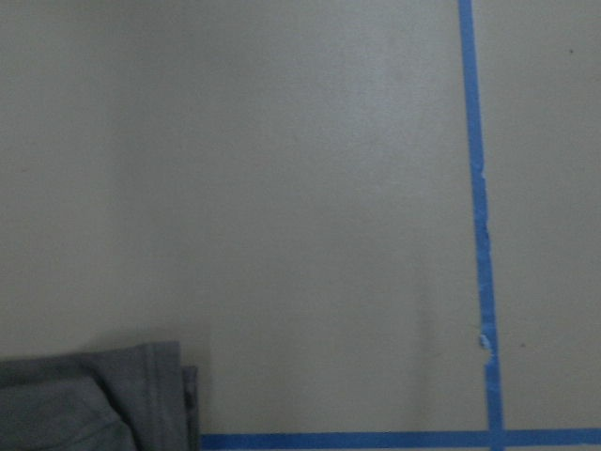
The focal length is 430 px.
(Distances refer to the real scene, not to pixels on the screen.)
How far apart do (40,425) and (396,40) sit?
36.6 cm

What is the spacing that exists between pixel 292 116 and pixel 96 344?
0.209m

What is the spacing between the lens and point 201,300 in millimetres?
297

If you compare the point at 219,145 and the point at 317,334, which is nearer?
the point at 317,334

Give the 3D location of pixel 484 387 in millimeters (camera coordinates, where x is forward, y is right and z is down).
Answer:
(282, 119, 106)

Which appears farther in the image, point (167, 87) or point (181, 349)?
point (167, 87)

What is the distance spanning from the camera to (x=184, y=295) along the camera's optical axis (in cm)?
29.8

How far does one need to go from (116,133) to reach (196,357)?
17.1cm

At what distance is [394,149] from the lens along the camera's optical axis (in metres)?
0.312

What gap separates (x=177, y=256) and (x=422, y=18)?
0.255 metres

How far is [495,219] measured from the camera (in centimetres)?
30.2

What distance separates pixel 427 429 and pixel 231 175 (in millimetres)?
215

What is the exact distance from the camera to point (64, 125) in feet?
1.055

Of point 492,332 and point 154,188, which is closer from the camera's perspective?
point 492,332

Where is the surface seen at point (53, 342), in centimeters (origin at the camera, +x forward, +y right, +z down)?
(29.4, -16.9, 8.0)

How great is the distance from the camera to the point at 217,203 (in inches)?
12.16

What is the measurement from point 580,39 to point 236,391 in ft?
1.168

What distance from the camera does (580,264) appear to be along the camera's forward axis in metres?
0.295

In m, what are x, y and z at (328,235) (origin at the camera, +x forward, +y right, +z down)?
(0.303, 0.018, 0.008)

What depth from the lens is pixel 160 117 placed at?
32.1 cm

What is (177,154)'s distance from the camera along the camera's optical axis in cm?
31.6
